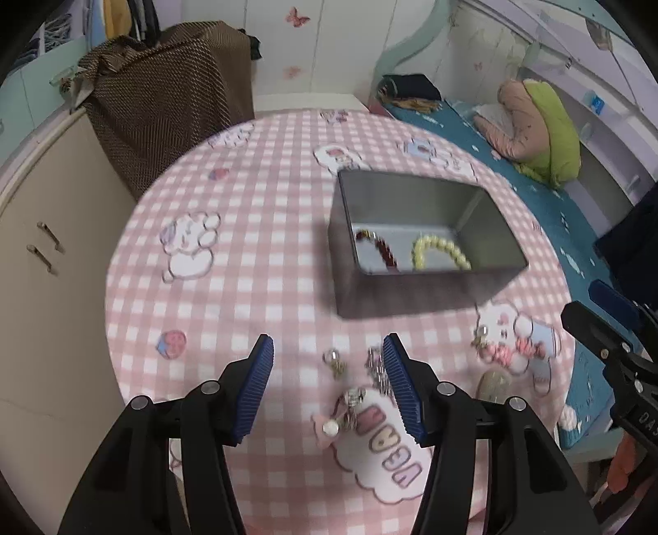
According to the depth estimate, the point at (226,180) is 261 mm from the camera.
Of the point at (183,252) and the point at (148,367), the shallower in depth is the point at (148,367).
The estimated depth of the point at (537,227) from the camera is 299 mm.
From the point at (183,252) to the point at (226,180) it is 106 mm.
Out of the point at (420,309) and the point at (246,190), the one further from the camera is the point at (246,190).
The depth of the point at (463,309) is 206 mm.
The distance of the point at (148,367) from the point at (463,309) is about 267 mm.
